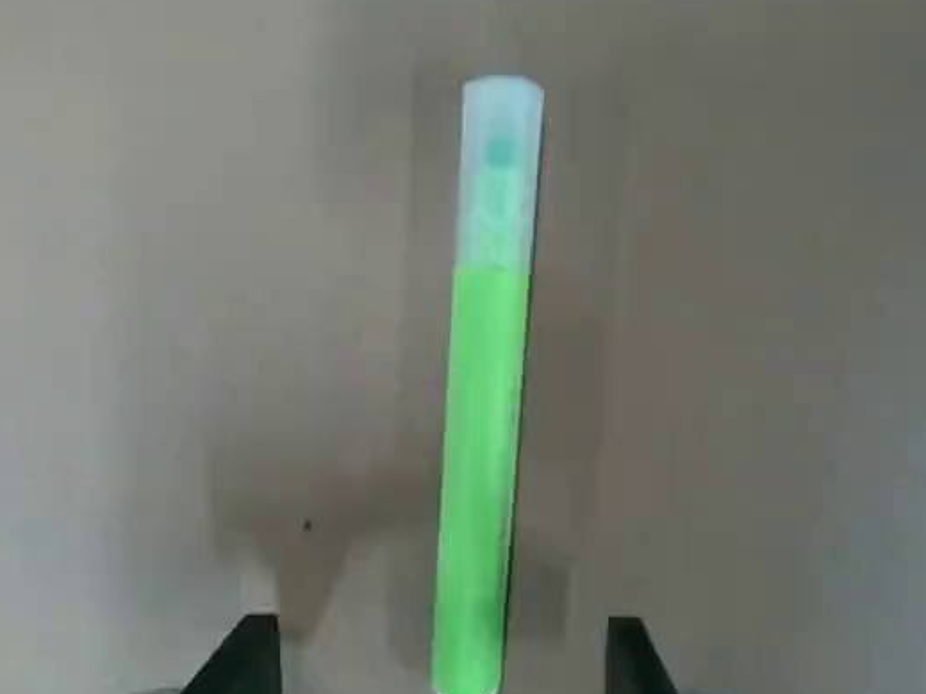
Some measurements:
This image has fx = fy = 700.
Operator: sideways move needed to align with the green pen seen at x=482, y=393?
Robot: 0.008 metres right
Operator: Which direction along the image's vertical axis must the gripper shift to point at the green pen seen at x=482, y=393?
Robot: up
